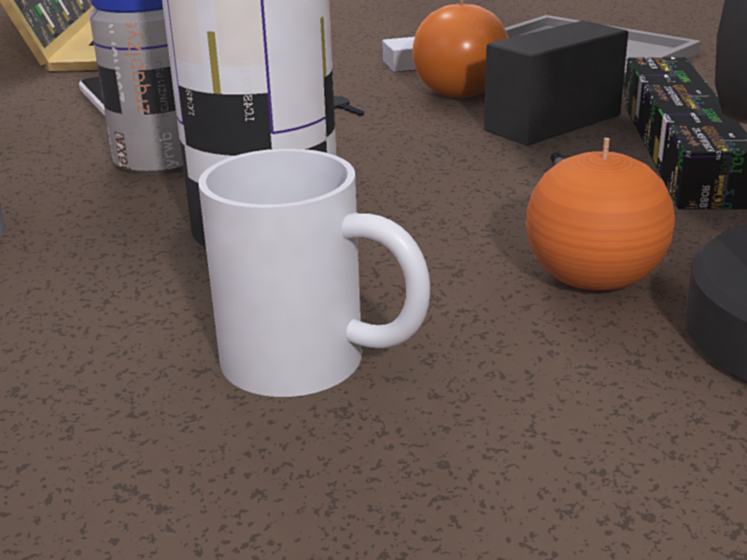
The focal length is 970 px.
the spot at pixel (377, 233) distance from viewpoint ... 39 cm
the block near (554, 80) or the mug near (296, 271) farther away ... The block
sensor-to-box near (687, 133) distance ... 59 cm
